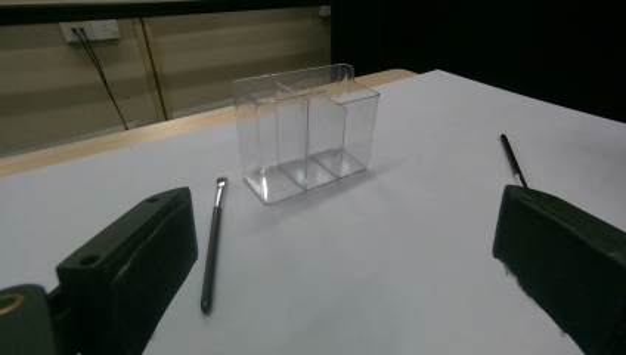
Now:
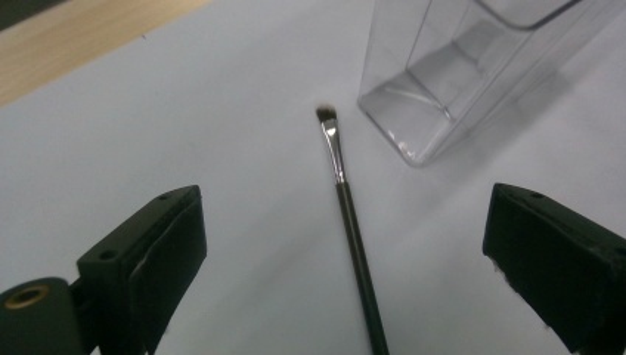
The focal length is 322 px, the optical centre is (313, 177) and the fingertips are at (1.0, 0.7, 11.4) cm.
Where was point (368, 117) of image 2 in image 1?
[247, 184]
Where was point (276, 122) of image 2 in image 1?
[191, 183]
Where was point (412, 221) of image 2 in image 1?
[256, 229]
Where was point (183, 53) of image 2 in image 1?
[150, 153]
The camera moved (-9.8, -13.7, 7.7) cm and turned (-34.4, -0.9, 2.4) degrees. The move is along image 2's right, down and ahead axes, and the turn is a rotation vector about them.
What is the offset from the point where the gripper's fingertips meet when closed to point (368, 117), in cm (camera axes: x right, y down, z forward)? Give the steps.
Same point in image 1: (247, 184)
Lens distortion: small
Corrected for the turn = (247, 184) rotated by (34.4, 0.9, -2.4) degrees = (236, -29)
Shift in y = -29 - 117 = -146 px
Pixels from centre = -29 - 177 = -206 px
Depth = (focal length * move down - pixels from centre * move ahead) / shift = (322 * (-13.7) - (-206) * 7.7) / (-146) = (-4411.4 - (-1586.2)) / (-146) = -2825.2 / (-146) = 19.4 cm
Right of the camera = (x - centre x) * depth / focal length = (368 - 313) * 19.4 / 322 = 3.3 cm
Down from the camera = (y - centre y) * depth / focal length = (117 - 177) * 19.4 / 322 = -3.6 cm
Offset = (right, down, depth) - fingertips = (3.3, -3.6, 19.4) - (1.0, 0.7, 11.4) = (2.3, -4.3, 8.0) cm
Between the fingers? no
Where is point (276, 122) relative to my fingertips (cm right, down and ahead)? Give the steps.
Same point in image 1: (191, 183)
Lens distortion: small
Corrected for the turn = (191, 183) rotated by (34.4, 0.9, -2.4) degrees = (170, -27)
Shift in y = -27 - 122 = -149 px
Pixels from centre = -27 - 177 = -204 px
Depth = (focal length * move down - pixels from centre * move ahead) / shift = (322 * (-13.7) - (-204) * 7.7) / (-149) = (-4411.4 - (-1570.8)) / (-149) = -2840.6 / (-149) = 19.1 cm
Right of the camera = (x - centre x) * depth / focal length = (276 - 313) * 19.1 / 322 = -2.2 cm
Down from the camera = (y - centre y) * depth / focal length = (122 - 177) * 19.1 / 322 = -3.3 cm
Offset = (right, down, depth) - fingertips = (-2.2, -3.3, 19.1) - (1.0, 0.7, 11.4) = (-3.2, -4.0, 7.7) cm
Between the fingers? no
